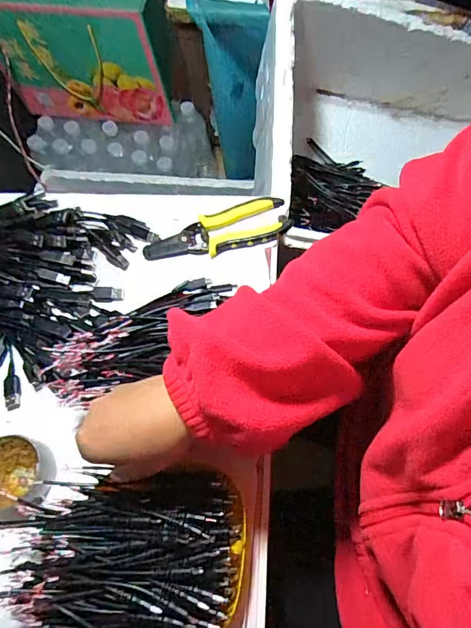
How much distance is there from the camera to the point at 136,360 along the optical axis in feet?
1.340

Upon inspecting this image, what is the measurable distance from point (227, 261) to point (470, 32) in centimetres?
51.6

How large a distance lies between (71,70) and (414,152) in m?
0.693

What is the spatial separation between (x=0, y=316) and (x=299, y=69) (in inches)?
21.63

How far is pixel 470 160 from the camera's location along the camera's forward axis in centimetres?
24.4

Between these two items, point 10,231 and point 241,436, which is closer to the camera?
point 241,436

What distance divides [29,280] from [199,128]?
69.2 centimetres

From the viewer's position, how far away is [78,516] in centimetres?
36.9

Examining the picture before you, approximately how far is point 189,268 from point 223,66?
44.5cm

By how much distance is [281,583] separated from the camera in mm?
484

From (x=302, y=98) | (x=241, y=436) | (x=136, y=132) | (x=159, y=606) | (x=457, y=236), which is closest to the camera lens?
(x=457, y=236)

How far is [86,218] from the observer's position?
532 mm

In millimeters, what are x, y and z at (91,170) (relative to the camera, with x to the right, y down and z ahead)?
(-289, -300, 977)

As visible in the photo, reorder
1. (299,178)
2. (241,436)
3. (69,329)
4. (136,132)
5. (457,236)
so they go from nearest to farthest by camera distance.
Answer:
(457,236) < (241,436) < (69,329) < (299,178) < (136,132)

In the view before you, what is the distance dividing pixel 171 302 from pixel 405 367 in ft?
0.776

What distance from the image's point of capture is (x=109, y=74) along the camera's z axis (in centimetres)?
89.2

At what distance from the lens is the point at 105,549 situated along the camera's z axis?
347mm

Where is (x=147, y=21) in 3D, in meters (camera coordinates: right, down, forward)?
(-0.150, -0.537, 0.840)

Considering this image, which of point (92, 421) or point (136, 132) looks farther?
point (136, 132)

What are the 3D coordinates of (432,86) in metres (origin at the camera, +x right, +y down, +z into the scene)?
(0.339, -0.388, 0.688)

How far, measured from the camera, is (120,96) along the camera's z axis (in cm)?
93.7

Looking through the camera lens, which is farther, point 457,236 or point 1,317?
point 1,317

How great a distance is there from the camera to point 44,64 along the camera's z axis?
91.3cm
